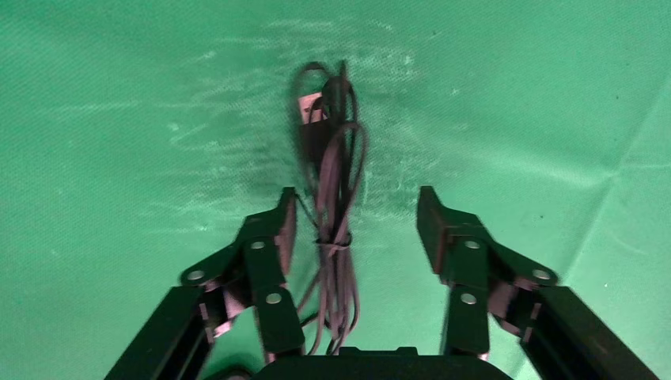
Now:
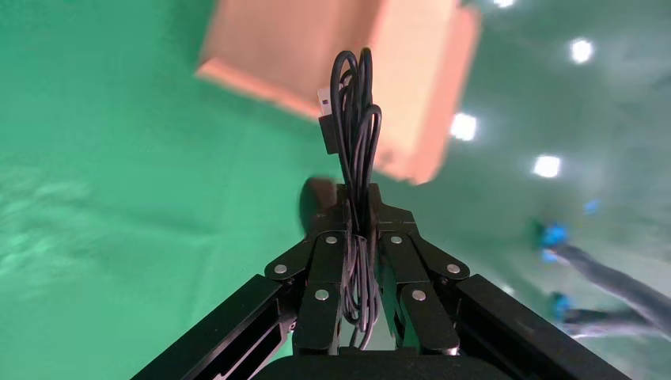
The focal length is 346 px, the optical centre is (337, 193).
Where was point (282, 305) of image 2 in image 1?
on the gripper
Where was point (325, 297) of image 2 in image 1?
on the gripper
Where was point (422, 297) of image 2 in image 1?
on the gripper
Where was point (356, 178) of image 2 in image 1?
moved
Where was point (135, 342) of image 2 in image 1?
hidden
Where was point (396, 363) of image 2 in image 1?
on the gripper
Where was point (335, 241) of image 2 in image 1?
on the gripper
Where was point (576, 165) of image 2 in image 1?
out of view
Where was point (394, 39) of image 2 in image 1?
out of view
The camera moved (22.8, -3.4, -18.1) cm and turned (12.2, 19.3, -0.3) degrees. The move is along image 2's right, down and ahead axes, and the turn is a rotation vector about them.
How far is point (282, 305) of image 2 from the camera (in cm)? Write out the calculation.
Match in image 1: it moves with the camera, so can't triangulate
Depth by eye: about 9.6 cm
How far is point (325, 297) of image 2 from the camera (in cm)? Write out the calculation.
Match in image 1: it moves with the camera, so can't triangulate
Depth by eye: about 8.8 cm
